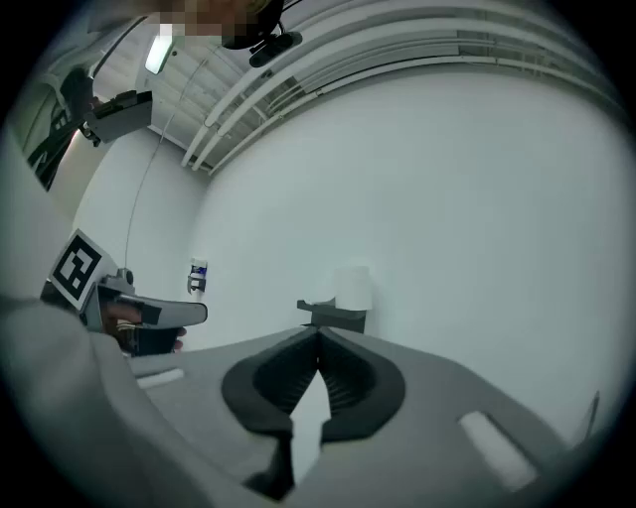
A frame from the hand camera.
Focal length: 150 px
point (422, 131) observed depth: 43.2 cm
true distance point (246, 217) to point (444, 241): 97.1 cm
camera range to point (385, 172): 47.7 cm
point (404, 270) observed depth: 36.7 cm
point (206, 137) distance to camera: 147.0 cm
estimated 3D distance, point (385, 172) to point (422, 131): 27.0 cm
